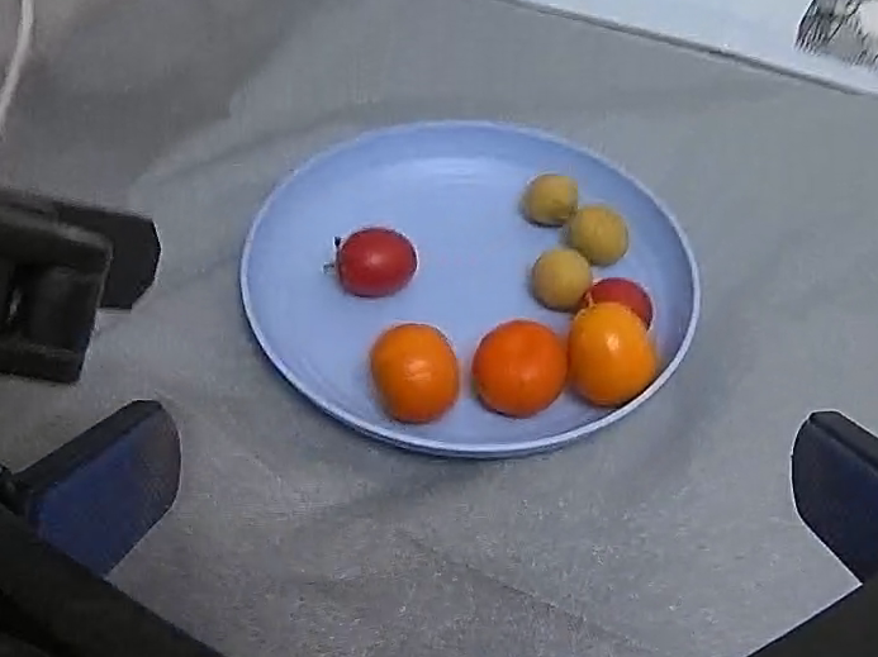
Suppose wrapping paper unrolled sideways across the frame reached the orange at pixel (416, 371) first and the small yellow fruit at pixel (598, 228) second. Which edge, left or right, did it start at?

left

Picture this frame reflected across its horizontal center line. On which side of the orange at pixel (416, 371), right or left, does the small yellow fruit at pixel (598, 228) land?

right

